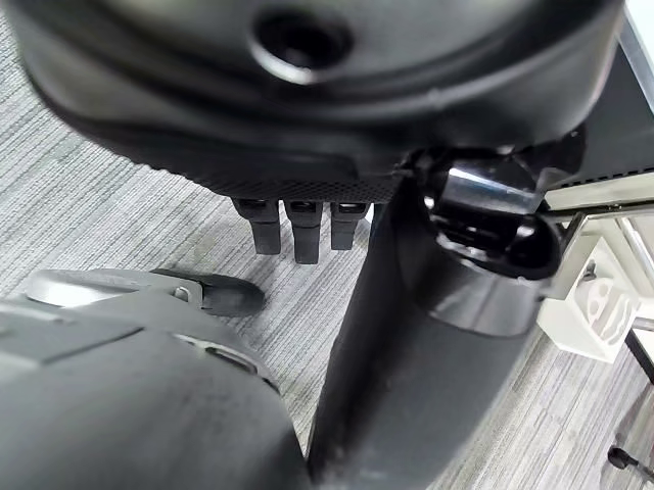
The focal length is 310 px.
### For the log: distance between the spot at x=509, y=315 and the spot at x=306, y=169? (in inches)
2.1 in.

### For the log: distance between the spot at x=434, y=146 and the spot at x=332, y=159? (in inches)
0.8 in.

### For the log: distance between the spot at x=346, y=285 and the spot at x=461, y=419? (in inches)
23.2 in.

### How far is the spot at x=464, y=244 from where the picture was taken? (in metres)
0.065 m.

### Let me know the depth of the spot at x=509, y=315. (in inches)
2.6 in.

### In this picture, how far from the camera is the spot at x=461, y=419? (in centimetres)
7.9 cm.

